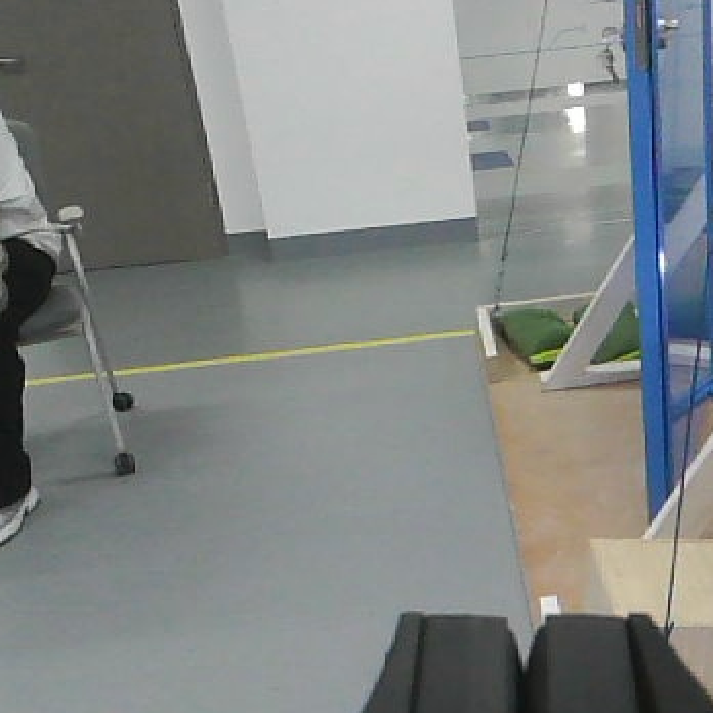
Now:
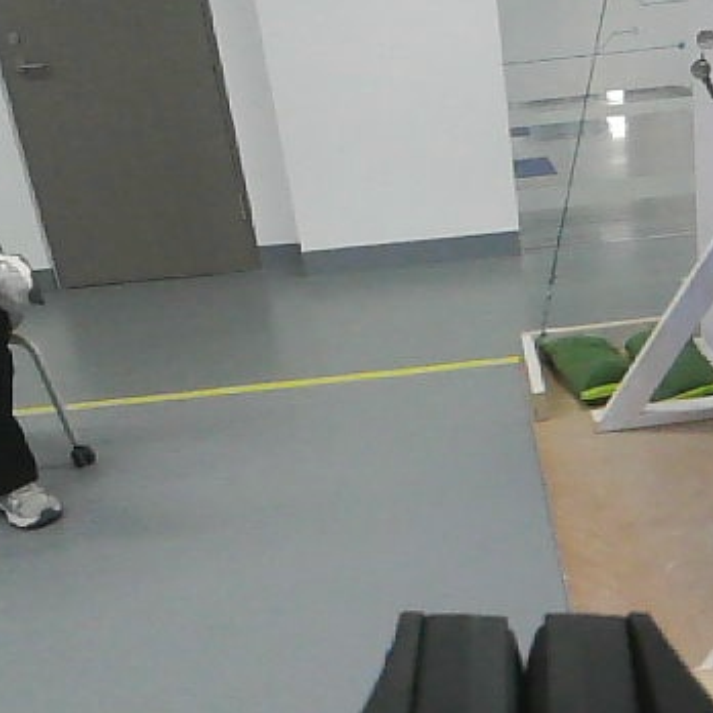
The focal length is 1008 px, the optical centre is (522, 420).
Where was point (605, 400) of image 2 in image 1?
[551, 363]
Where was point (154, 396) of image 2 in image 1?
[133, 369]
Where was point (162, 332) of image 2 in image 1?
[137, 314]
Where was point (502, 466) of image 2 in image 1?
[458, 421]
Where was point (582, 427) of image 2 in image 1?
[531, 387]
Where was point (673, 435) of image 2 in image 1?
[611, 392]
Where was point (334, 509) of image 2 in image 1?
[306, 460]
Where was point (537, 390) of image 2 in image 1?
[490, 355]
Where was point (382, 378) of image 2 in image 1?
[347, 350]
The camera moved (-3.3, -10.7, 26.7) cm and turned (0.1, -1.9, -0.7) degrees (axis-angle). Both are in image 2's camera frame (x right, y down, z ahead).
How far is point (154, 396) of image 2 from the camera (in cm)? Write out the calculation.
Same point in image 1: (133, 369)
Lens distortion: small
With the camera's turn undone = (133, 369) rotated by (-0.1, 1.9, 0.7) degrees = (172, 367)
Disparity in y = 367 - 396 = -29 px
Pixels from centre = 367 - 420 = -53 px
Depth = (focal length · move down - pixels from centre · move ahead) / disparity = (1008 · (-10.7) - (-53) · 26.7) / (-29) = (-10785.6 - (-1415.1)) / (-29) = -9370.5 / (-29) = 323.1 cm
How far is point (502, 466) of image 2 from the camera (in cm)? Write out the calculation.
Same point in image 1: (458, 421)
Lens distortion: small
With the camera's turn undone = (458, 421) rotated by (-0.1, 1.9, 0.7) degrees = (491, 422)
Disparity in y = 422 - 466 = -44 px
Pixels from centre = 422 - 420 = 2 px
Depth = (focal length · move down - pixels from centre · move ahead) / disparity = (1008 · (-10.7) - 2 · 26.7) / (-44) = (-10785.6 - 53.4) / (-44) = -10839 / (-44) = 246.3 cm
